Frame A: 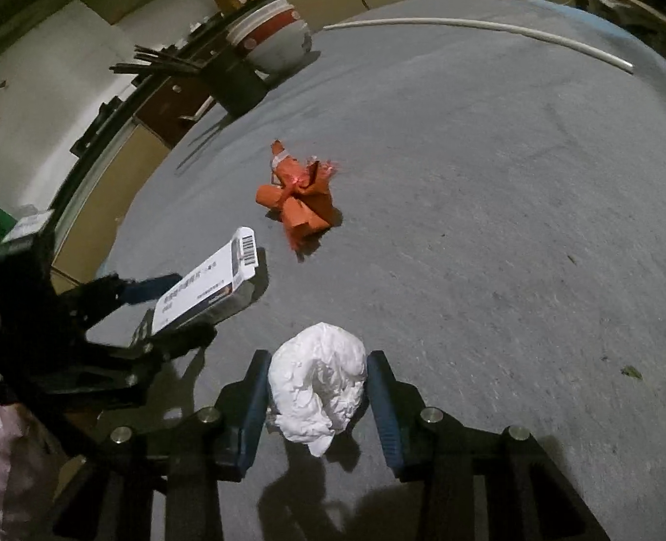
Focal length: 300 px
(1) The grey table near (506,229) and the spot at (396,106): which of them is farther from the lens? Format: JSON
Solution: {"estimate": "spot at (396,106)"}
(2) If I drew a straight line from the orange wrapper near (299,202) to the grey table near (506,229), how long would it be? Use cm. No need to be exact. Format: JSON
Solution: {"estimate_cm": 12}
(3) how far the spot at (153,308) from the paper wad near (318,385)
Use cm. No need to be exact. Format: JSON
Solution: {"estimate_cm": 23}
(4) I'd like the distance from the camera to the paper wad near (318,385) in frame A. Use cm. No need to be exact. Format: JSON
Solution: {"estimate_cm": 10}
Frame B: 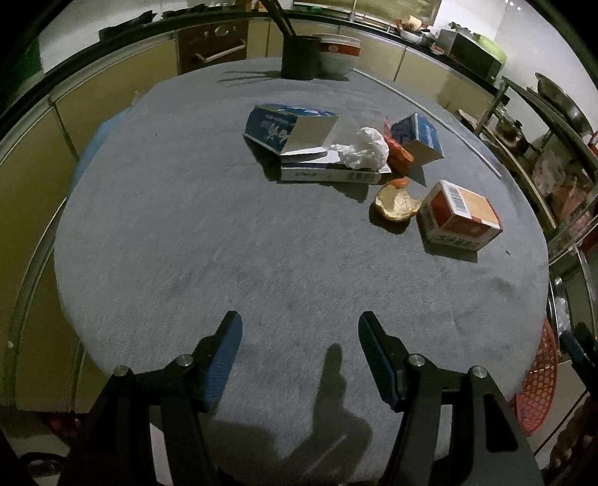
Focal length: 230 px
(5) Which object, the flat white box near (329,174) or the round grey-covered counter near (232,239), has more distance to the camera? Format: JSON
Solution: {"estimate": "flat white box"}
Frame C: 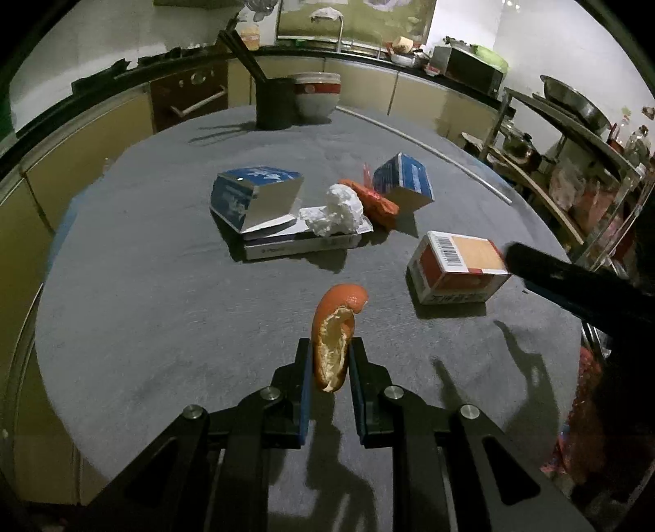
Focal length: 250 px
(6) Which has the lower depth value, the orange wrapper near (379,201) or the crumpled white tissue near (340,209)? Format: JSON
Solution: {"estimate": "crumpled white tissue"}
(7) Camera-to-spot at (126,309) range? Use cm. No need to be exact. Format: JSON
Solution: {"estimate_cm": 16}
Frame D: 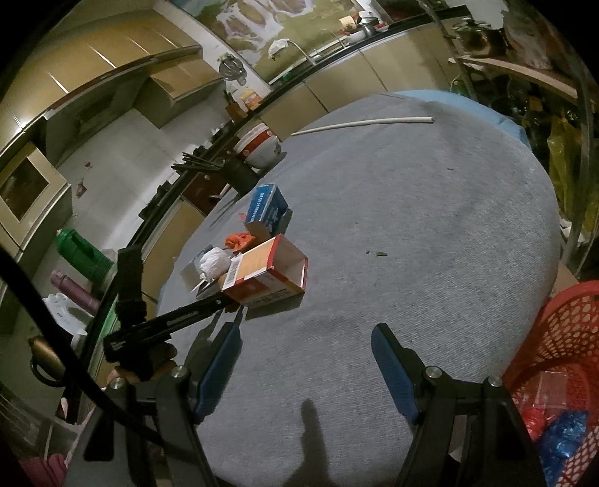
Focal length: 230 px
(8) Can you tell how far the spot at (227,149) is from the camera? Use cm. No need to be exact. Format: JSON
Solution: {"estimate_cm": 110}
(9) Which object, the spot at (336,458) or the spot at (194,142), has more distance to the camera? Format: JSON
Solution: {"estimate": "spot at (194,142)"}
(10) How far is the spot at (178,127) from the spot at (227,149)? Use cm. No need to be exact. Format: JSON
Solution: {"estimate_cm": 88}
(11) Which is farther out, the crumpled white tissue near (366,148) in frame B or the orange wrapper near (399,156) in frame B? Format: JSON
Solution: {"estimate": "orange wrapper"}
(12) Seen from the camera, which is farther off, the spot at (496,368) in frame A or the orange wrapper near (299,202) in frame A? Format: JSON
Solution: {"estimate": "orange wrapper near (299,202) in frame A"}
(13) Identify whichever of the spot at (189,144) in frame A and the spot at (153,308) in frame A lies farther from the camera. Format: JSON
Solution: {"estimate": "spot at (189,144) in frame A"}
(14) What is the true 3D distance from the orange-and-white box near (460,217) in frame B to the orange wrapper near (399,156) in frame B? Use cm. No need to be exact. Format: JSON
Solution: {"estimate_cm": 10}
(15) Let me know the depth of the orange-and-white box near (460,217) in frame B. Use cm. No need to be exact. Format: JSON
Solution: {"estimate_cm": 16}
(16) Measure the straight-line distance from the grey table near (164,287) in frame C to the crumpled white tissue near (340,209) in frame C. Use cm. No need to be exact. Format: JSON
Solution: {"estimate_cm": 16}
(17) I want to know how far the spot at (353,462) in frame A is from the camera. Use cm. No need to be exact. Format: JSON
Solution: {"estimate_cm": 11}
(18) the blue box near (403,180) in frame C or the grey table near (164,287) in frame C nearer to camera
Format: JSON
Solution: {"estimate": "grey table"}
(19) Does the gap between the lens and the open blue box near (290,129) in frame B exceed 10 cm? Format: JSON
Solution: {"estimate": true}
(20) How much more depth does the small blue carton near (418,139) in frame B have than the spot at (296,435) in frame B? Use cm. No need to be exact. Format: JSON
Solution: {"estimate_cm": 10}
